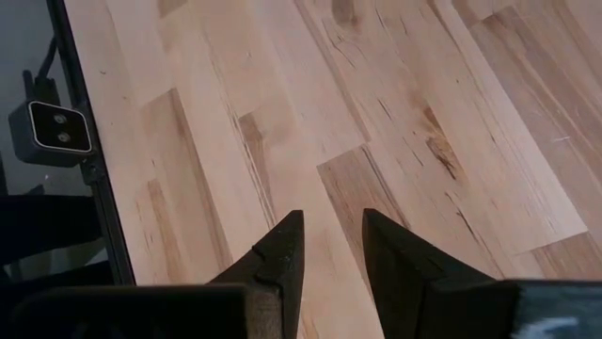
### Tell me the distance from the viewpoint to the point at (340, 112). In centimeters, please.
22.2cm

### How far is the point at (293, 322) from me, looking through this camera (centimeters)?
7.7cm

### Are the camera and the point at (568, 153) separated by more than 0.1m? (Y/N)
Y

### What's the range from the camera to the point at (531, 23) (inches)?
7.6in

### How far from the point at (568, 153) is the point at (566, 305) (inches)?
7.6in

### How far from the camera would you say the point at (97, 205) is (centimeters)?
27.5cm

